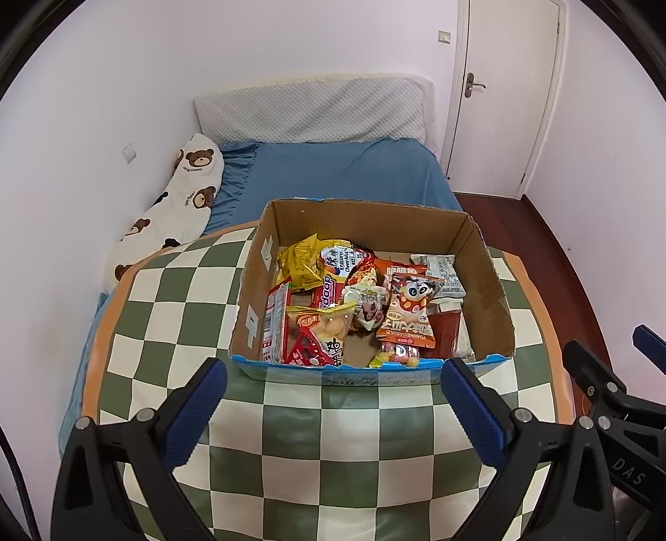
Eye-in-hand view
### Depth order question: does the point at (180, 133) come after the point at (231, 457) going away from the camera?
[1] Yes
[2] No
1

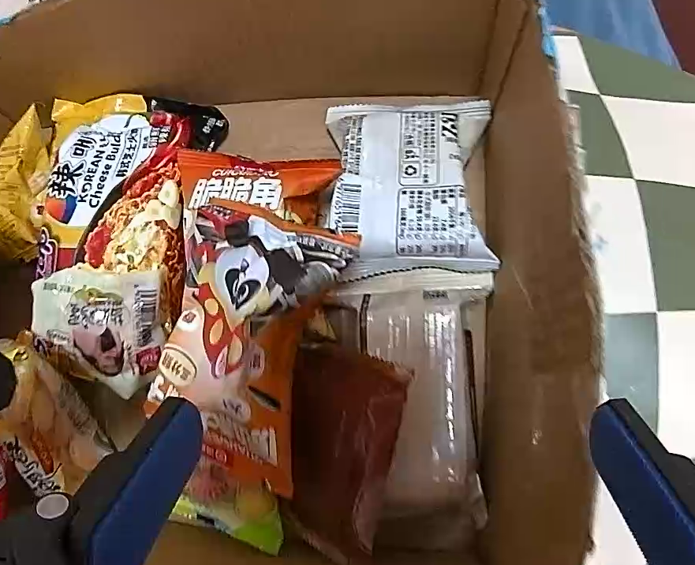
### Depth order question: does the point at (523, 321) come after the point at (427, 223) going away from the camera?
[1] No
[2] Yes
1

